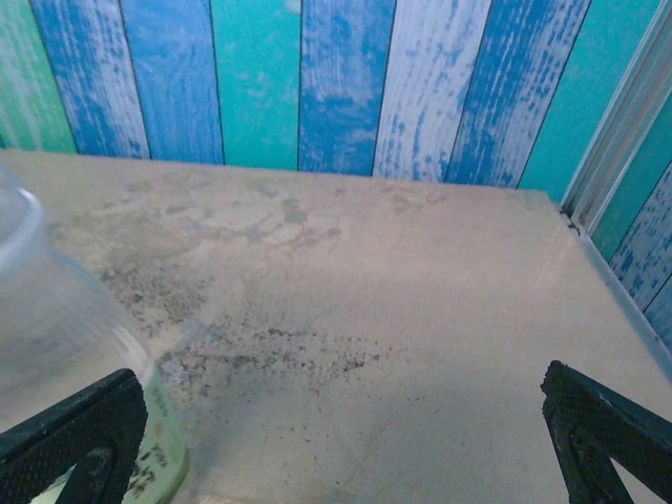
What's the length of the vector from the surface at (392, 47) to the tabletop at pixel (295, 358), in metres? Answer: Somewhere around 0.337 metres.
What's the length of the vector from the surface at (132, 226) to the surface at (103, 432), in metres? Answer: Somewhere around 0.369 metres.
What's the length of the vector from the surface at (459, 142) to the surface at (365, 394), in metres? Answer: Somewhere around 0.341 metres.
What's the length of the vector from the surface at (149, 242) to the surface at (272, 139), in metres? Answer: Somewhere around 0.200 metres.
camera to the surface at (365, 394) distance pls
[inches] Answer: Estimated at 11.3 inches.
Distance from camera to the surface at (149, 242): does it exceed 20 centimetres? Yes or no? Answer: Yes
